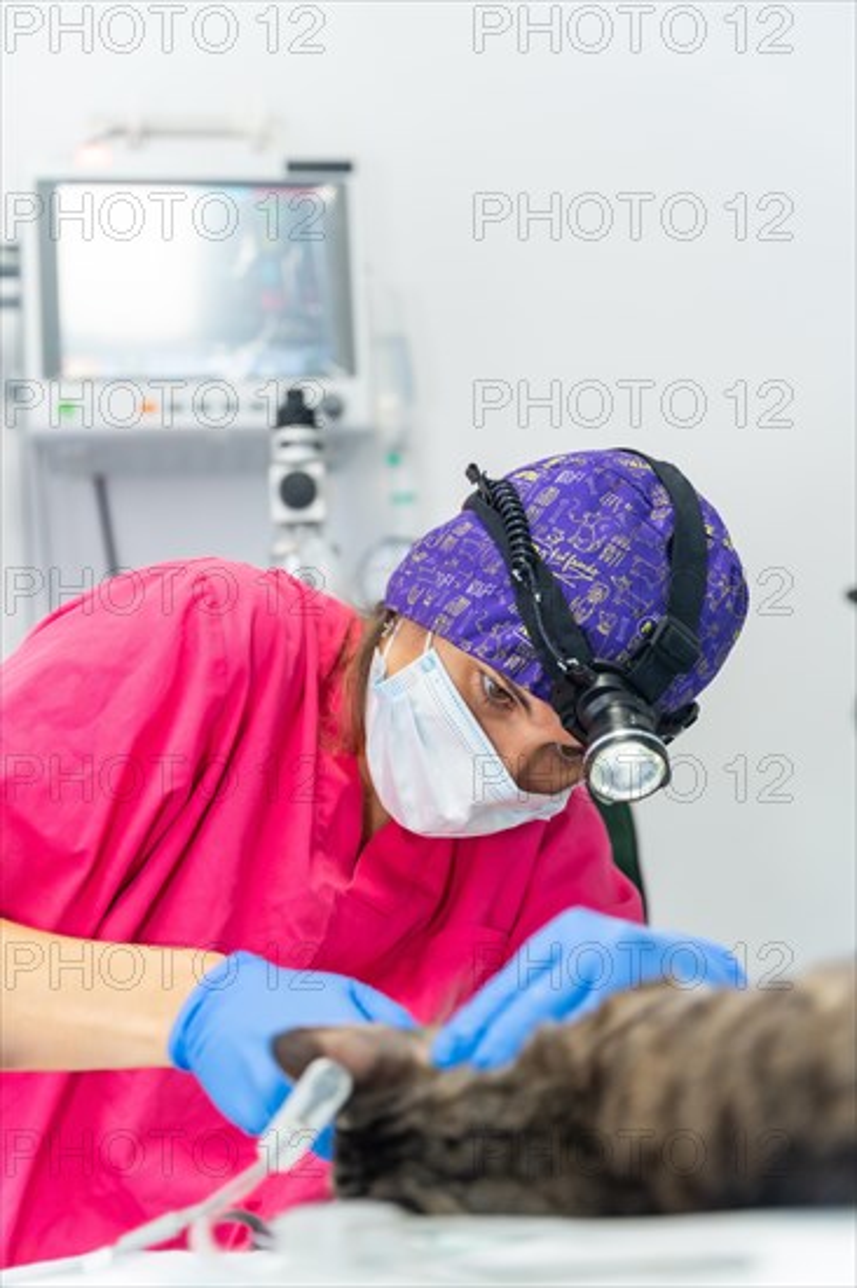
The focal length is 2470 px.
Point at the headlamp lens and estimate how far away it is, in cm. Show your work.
Position in the image: (626, 769)
Edge pixels: (586, 771), (668, 766)
Size in pixels = √((668 − 586)² + (771 − 766)²) = 82 px
True size ≈ 4.6 cm
Distance from the camera = focal length × true size ÷ size in pixels = 2470 × 4.6 ÷ 82 = 138.6 cm
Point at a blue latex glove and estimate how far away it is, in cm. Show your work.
Position in the image: (572, 982)
Edge pixels: (436, 1033), (708, 940)
Size in pixels = √((708 − 436)² + (1033 − 940)²) = 287 px
True size ≈ 14.4 cm
Distance from the camera = focal length × true size ÷ size in pixels = 2470 × 14.4 ÷ 287 = 123.9 cm
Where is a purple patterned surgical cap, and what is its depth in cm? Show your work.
Position in the image: (586, 563)
Edge pixels: (389, 581), (741, 567)
Size in pixels = √((741 − 389)² + (581 − 567)²) = 352 px
True size ≈ 21.9 cm
Distance from the camera = focal length × true size ÷ size in pixels = 2470 × 21.9 ÷ 352 = 153.7 cm
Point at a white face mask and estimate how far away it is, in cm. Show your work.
Position in the image: (439, 757)
Edge pixels: (371, 670), (504, 830)
Size in pixels = √((504 − 371)² + (830 − 670)²) = 208 px
True size ≈ 13.3 cm
Distance from the camera = focal length × true size ÷ size in pixels = 2470 × 13.3 ÷ 208 = 157.9 cm
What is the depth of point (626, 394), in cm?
260.6
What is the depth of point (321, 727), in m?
1.623
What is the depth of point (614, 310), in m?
2.603
